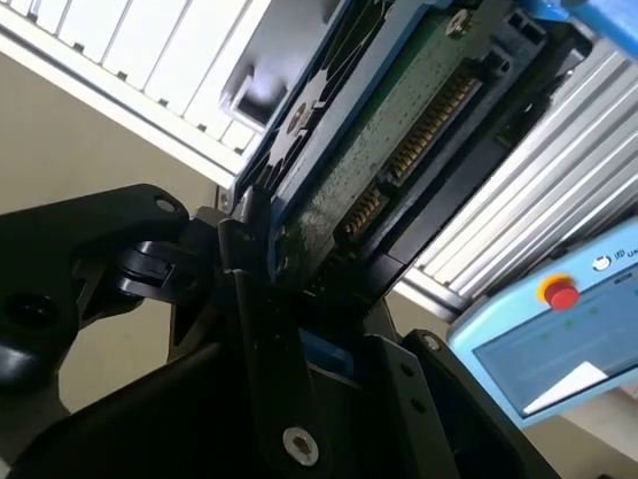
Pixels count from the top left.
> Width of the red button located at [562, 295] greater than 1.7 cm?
yes
